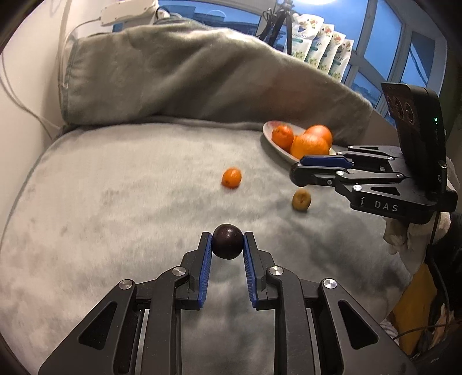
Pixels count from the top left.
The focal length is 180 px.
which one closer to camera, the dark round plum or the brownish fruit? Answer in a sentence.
The dark round plum is closest.
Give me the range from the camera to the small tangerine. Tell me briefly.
Looks like 220 millimetres.
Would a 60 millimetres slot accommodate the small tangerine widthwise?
Yep
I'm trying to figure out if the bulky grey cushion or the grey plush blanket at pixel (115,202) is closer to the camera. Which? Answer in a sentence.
The grey plush blanket is the nearer one.
